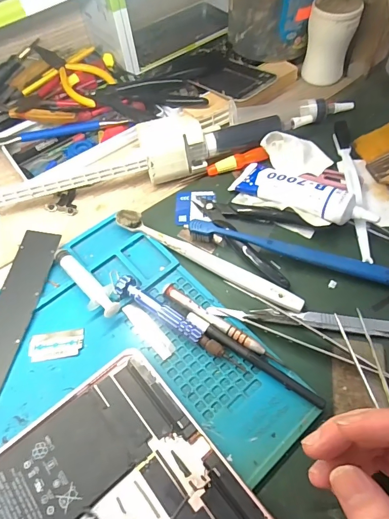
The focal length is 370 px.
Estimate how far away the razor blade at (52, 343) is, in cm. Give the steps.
Edges: (28, 350), (83, 341)
Actual size across the line of sight ≈ 4.4 cm
Size in pixels = sqrt((83 - 28)^2 + (350 - 341)^2) = 56 px
Distance from the camera = focal length * actual size / size in pixels = 370 * 4.4 / 56 = 29.1 cm
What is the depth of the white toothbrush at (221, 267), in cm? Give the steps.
Edges: (116, 213), (302, 309)
Actual size across the line of sight ≈ 18.2 cm
Size in pixels = sqrt((302 - 116)^2 + (309 - 213)^2) = 209 px
Distance from the camera = focal length * actual size / size in pixels = 370 * 18.2 / 209 = 32.2 cm
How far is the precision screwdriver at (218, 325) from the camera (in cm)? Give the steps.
Edges: (164, 287), (281, 364)
Actual size across the line of sight ≈ 11.0 cm
Size in pixels = sqrt((281 - 164)^2 + (364 - 287)^2) = 140 px
Distance from the camera = focal length * actual size / size in pixels = 370 * 11.0 / 140 = 29.1 cm
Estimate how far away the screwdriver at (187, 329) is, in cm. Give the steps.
Edges: (119, 276), (244, 371)
Actual size across the line of sight ≈ 12.3 cm
Size in pixels = sqrt((244 - 119)^2 + (371 - 276)^2) = 157 px
Distance from the camera = focal length * actual size / size in pixels = 370 * 12.3 / 157 = 29.0 cm
